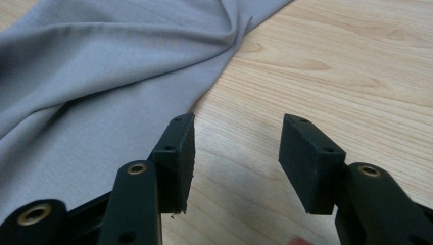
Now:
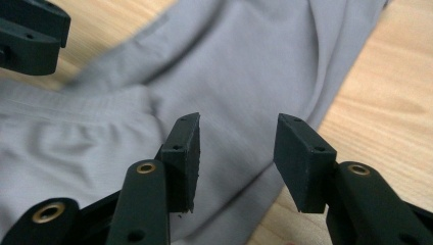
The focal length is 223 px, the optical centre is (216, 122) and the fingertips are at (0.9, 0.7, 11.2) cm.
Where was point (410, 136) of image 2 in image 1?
[317, 87]
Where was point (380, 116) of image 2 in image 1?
[294, 75]
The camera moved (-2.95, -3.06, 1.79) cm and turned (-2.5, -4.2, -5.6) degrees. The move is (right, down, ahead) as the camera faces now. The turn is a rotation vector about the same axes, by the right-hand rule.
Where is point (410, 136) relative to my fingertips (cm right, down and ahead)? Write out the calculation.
Match in image 1: (317, 87)
Lens distortion: small
Without the rotation = (317, 87) rotated by (2.5, 4.2, 5.6) degrees = (342, 87)
Shift in x = 342 - 410 = -68 px
Pixels from centre = 342 - 216 = 126 px
Depth = (focal length * move right - pixels from centre * move ahead) / shift = (223 * (-2.95) - 126 * 1.79) / (-68) = (-657.85 - 225.54) / (-68) = -883.39 / (-68) = 13.0 cm
Right of the camera = (x - centre x) * depth / focal length = (410 - 216) * 13.0 / 223 = 11.3 cm
Down from the camera = (y - centre y) * depth / focal length = (136 - 122) * 13.0 / 223 = 0.8 cm
From the fingertips = (right, down, depth) - fingertips = (11.3, 0.8, 13.0) - (0.9, 0.7, 11.2) = (10.4, 0.1, 1.8) cm
Between the fingers? no
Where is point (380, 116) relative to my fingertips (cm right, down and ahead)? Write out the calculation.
Match in image 1: (294, 75)
Lens distortion: small
Without the rotation = (294, 75) rotated by (2.5, 4.2, 5.6) degrees = (319, 72)
Shift in x = 319 - 380 = -61 px
Pixels from centre = 319 - 216 = 103 px
Depth = (focal length * move right - pixels from centre * move ahead) / shift = (223 * (-2.95) - 103 * 1.79) / (-61) = (-657.85 - 184.37) / (-61) = -842.22 / (-61) = 13.8 cm
Right of the camera ~ 10.3 cm
Down from the camera ~ -0.3 cm
From the fingertips = (right, down, depth) - fingertips = (10.3, -0.3, 13.8) - (0.9, 0.7, 11.2) = (9.4, -1.0, 2.6) cm
Between the fingers? no
